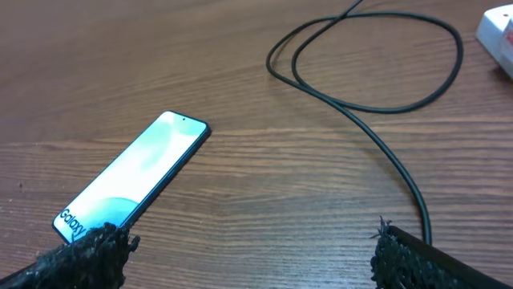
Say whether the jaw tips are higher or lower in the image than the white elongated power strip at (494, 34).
lower

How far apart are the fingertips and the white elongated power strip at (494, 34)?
28.7 cm

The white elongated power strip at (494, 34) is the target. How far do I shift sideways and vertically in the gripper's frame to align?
21.4 cm right / 6.3 cm up

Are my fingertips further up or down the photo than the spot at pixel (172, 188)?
down

